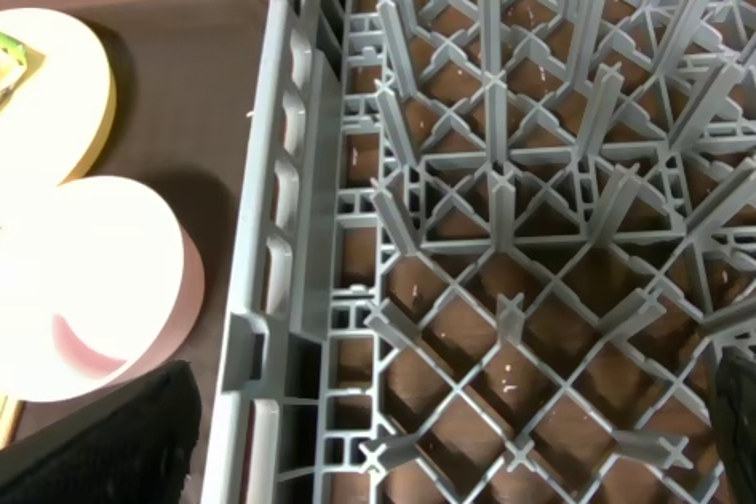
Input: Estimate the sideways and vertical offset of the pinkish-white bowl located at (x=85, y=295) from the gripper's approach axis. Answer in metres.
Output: left by 0.217, down by 0.102
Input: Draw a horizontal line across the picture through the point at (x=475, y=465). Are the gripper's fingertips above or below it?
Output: above
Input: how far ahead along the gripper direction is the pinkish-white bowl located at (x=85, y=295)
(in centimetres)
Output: 18.8
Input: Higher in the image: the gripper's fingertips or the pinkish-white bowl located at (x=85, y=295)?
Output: the pinkish-white bowl located at (x=85, y=295)
